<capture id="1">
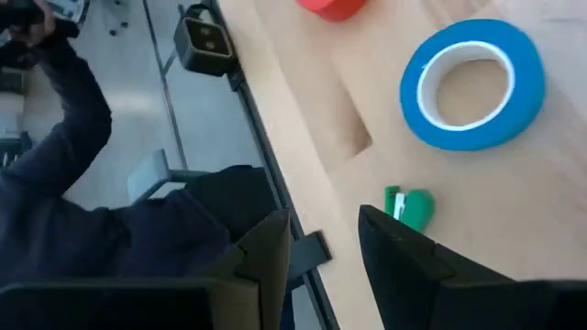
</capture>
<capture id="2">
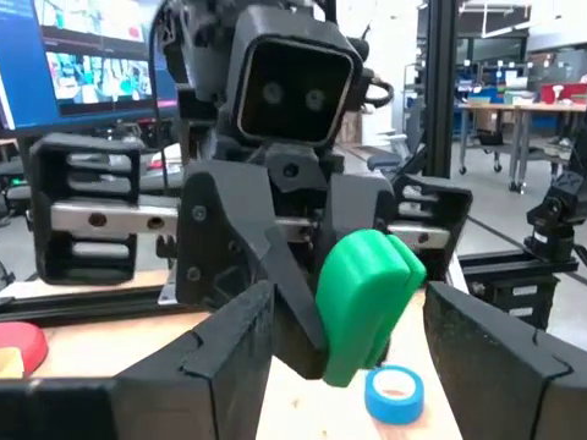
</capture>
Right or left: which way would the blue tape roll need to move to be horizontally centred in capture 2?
left
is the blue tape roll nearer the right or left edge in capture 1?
right
